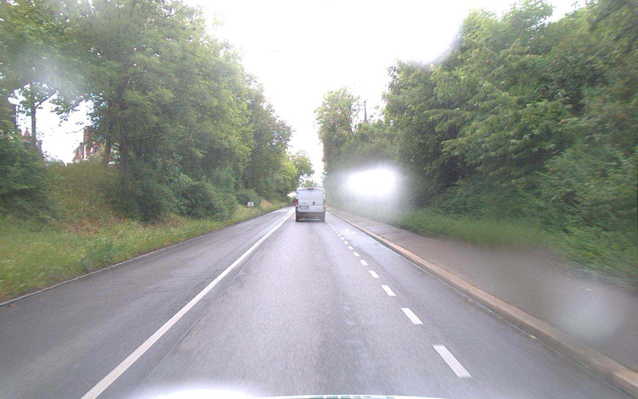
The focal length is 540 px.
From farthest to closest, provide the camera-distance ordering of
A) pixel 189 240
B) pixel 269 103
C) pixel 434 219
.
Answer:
pixel 269 103, pixel 189 240, pixel 434 219

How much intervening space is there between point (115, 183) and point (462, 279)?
19.0m

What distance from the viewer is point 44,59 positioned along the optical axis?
61.9ft

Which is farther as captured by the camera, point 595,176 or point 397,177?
point 397,177

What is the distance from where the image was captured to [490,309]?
298 inches

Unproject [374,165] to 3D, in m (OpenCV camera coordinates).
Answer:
(3.12, -1.82, 33.30)

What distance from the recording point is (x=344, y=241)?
61.4 ft

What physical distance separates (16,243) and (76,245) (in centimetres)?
177

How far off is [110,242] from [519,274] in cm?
1035

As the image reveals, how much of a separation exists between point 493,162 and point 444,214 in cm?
528

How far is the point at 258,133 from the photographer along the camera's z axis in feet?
232

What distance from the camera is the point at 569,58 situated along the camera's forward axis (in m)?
12.9

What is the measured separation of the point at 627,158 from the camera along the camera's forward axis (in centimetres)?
874

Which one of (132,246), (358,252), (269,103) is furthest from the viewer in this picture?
(269,103)

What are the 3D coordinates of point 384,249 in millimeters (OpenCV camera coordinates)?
(1791, 1499, 15975)

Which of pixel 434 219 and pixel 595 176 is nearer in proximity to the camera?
pixel 595 176

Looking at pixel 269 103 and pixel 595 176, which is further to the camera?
pixel 269 103

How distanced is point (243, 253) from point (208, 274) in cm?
413

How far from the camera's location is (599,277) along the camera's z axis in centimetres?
842

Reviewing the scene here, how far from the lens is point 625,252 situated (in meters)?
8.01

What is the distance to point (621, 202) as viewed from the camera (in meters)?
8.91

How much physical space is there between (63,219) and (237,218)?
23386 mm

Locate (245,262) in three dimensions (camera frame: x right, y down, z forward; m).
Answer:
(-1.91, 1.52, 12.94)
